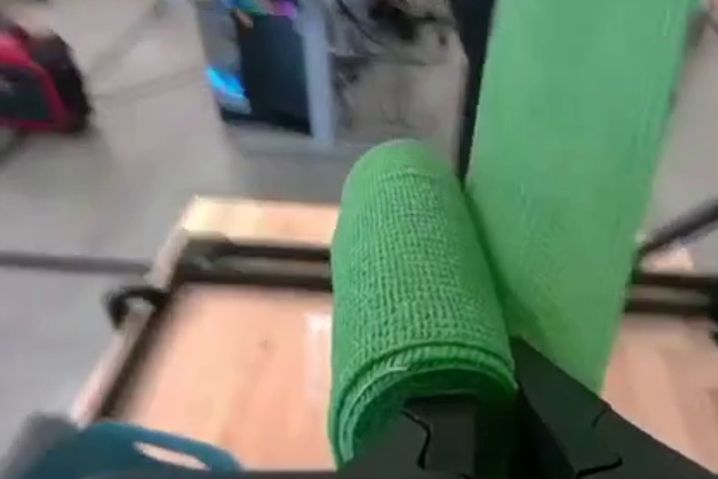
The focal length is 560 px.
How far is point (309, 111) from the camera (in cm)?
231.0
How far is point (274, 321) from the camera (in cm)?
70.1
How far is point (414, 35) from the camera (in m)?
3.101
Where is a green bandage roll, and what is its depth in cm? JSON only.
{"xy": [419, 323], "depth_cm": 8.9}
